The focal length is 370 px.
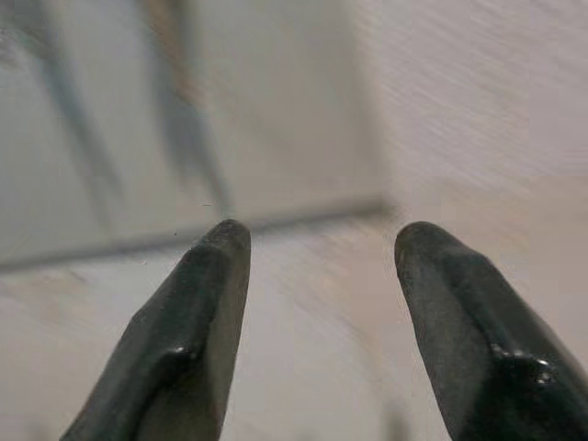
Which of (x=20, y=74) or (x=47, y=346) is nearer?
(x=20, y=74)

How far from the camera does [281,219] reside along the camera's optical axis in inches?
6.49

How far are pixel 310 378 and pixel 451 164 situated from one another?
5.41 inches

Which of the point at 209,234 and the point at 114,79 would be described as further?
the point at 114,79

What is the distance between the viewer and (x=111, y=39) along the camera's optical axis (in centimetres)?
14.8

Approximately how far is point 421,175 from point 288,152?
2.02 inches

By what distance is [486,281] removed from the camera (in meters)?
0.067

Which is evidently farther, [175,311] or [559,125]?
[559,125]

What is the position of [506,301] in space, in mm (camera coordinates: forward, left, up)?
(62, -35, -14)

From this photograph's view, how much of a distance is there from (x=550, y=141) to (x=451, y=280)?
86mm

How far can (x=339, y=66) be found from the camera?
5.10 inches

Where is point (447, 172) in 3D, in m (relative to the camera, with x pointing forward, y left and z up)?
(0.138, -0.056, 0.016)

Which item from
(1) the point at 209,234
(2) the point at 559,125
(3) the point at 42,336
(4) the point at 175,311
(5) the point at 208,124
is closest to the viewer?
(4) the point at 175,311

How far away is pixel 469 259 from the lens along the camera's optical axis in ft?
0.241

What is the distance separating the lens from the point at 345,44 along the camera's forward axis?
0.126m

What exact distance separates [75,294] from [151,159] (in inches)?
4.98

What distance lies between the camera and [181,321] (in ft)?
0.199

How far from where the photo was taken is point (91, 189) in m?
0.188

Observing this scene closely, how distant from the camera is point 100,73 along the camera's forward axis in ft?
0.513

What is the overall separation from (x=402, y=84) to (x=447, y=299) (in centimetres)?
8.5

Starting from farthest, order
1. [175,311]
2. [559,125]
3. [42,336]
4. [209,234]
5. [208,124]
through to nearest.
[42,336] > [208,124] > [559,125] > [209,234] > [175,311]

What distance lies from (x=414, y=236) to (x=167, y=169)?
116 millimetres

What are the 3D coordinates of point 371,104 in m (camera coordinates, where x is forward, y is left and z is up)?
(0.133, -0.027, 0.039)
